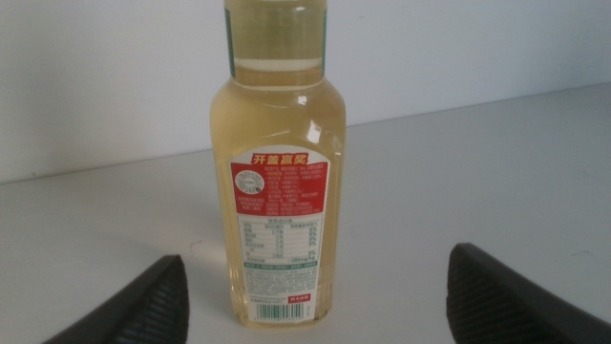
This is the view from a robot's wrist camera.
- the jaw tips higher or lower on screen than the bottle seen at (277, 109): lower
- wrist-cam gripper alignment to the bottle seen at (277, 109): 1.6 centimeters to the left, 3.0 centimeters up
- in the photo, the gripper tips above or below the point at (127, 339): above
